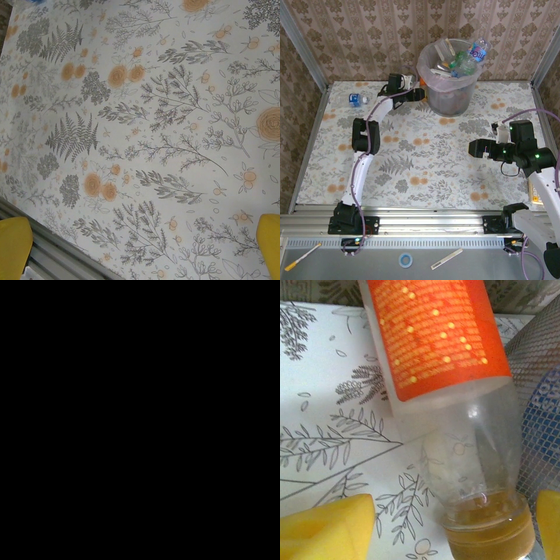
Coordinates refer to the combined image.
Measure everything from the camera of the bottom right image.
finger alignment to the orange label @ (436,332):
0.7 cm to the left, 6.4 cm up
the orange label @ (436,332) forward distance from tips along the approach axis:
2.3 cm
